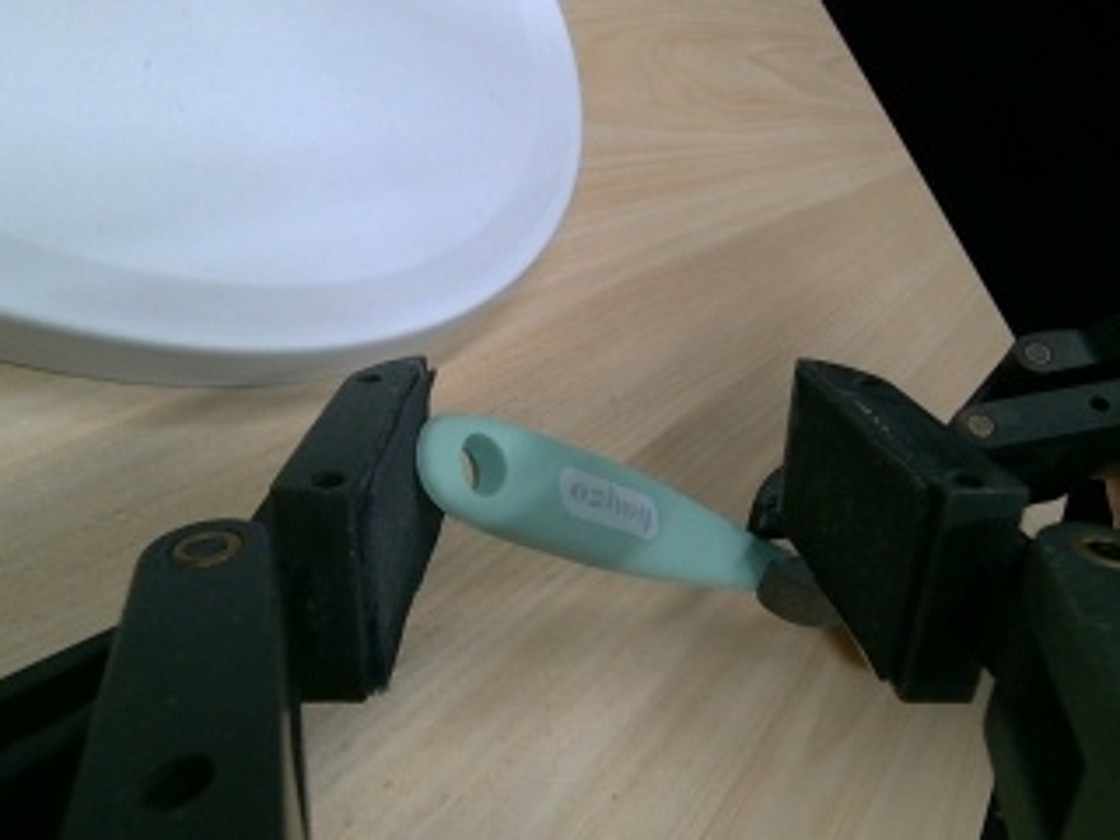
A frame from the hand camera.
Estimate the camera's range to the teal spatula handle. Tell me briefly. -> Somewhere near 3.6 inches.
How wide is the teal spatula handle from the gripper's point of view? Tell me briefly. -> Maybe 0.6 inches.
